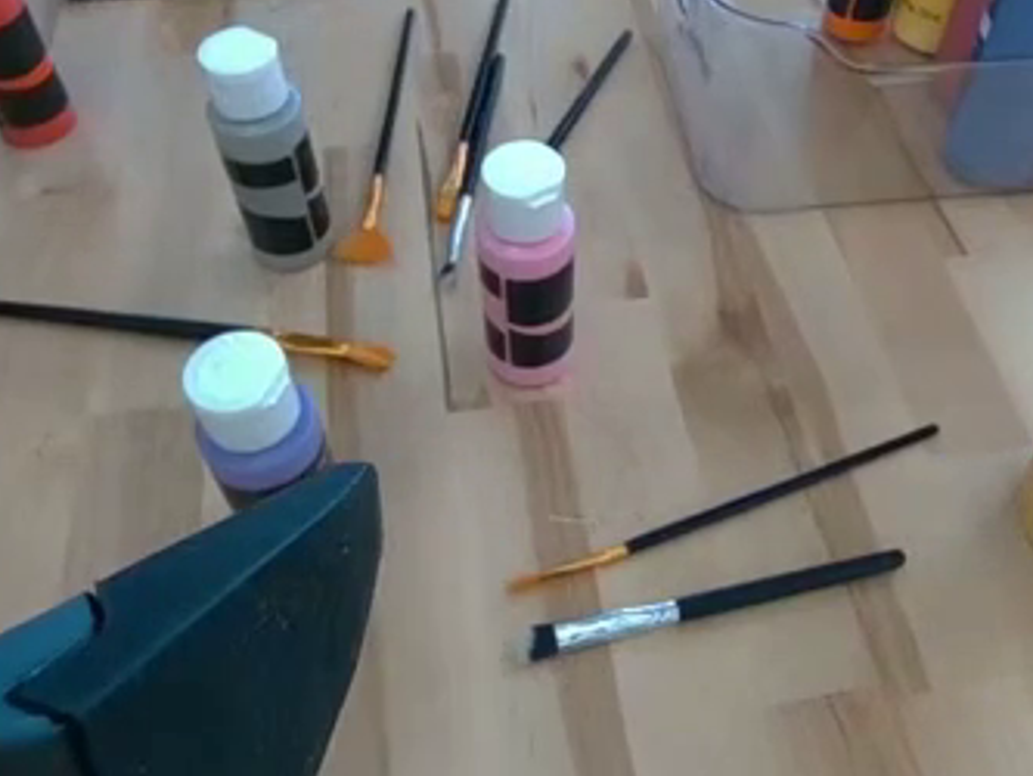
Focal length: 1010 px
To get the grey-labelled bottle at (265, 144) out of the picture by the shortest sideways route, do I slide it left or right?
left
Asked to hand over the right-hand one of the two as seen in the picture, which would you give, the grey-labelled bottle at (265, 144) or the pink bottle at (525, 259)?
the pink bottle
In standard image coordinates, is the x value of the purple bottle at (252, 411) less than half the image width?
yes
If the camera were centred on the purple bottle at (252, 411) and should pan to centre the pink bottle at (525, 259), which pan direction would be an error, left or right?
left
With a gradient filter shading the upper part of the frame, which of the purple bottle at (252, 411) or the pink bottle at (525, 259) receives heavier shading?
the pink bottle
